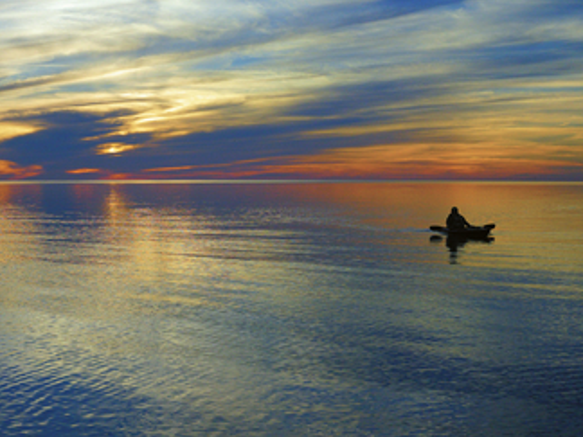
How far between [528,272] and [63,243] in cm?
3575

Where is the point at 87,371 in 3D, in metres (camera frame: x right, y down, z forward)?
(-6.02, 4.52, 19.26)

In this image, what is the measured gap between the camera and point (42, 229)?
234ft

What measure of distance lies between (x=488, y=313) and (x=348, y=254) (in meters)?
20.7

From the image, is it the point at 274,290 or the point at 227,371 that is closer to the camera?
the point at 227,371

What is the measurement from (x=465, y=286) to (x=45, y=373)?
898 inches

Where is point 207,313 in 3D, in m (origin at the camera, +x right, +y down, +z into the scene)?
(-3.46, 3.94, 27.58)

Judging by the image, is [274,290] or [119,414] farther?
[274,290]

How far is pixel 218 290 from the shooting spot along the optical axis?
108 feet

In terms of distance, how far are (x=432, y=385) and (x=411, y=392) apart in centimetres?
95

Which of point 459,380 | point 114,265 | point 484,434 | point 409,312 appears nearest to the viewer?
point 484,434

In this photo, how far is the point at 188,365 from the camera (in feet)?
66.3

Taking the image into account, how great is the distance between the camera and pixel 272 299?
30721 millimetres

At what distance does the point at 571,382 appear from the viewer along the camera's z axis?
1963cm

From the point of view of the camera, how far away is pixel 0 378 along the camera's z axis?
18.2 meters

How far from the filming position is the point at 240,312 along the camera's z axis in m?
27.9

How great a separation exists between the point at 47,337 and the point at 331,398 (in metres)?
11.0

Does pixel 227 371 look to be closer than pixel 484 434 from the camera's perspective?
No

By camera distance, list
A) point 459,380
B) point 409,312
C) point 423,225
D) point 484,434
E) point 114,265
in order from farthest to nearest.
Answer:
1. point 423,225
2. point 114,265
3. point 409,312
4. point 459,380
5. point 484,434

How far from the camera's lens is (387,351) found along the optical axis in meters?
22.5

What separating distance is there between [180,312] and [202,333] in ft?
12.5

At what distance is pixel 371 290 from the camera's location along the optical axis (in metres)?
33.7

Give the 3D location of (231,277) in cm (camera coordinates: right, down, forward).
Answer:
(-334, 328, 3703)
